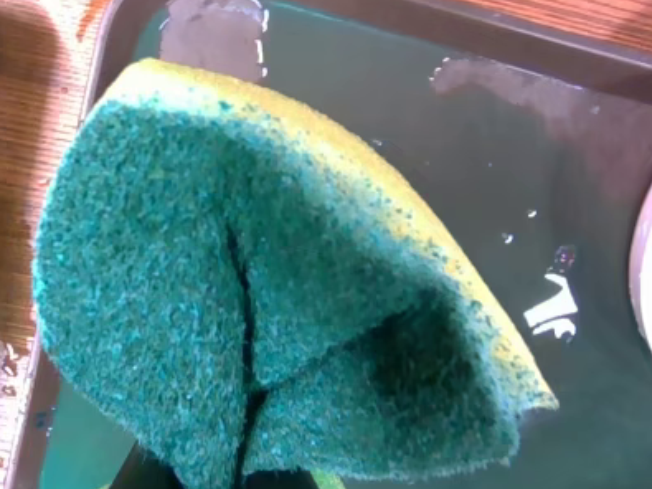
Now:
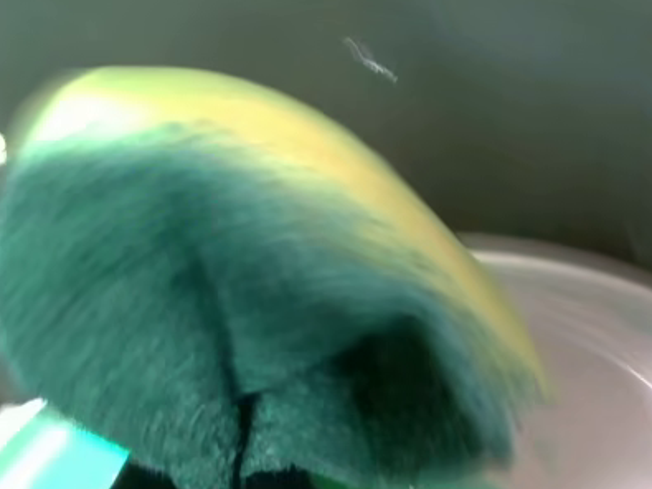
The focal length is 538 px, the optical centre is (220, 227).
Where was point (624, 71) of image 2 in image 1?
[417, 157]
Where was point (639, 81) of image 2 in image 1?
[423, 161]
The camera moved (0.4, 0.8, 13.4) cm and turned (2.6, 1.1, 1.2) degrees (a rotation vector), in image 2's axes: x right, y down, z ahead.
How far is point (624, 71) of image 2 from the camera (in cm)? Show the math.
Match in image 1: (417, 157)
Lens distortion: too large to triangulate
Depth ≈ 9.9 cm
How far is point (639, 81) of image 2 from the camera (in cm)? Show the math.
Match in image 1: (423, 161)
Lens distortion: too large to triangulate
Depth ≈ 10.0 cm
